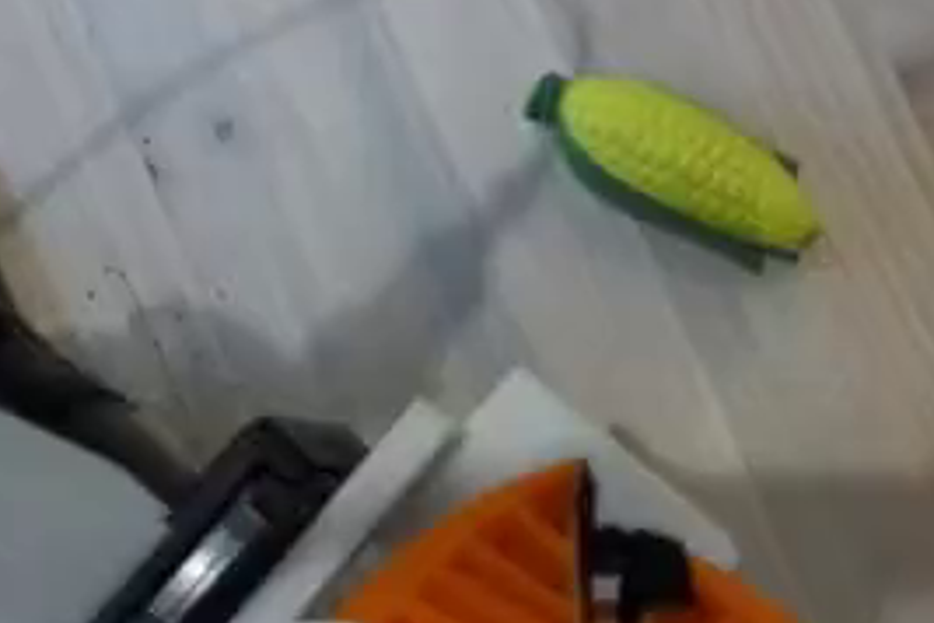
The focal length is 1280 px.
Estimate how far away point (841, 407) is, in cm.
39.2
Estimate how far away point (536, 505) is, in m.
0.183
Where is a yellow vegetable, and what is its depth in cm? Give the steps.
Position in the image: (669, 166)
Edge pixels: (533, 92), (818, 235)
Span in pixels = √((818 − 533)² + (235 − 92)²) = 319 px
Real span ≈ 9.4 cm
Depth = focal length × real span / span in pixels = 1280 × 9.4 / 319 = 37.7 cm
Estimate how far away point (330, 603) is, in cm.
21.4
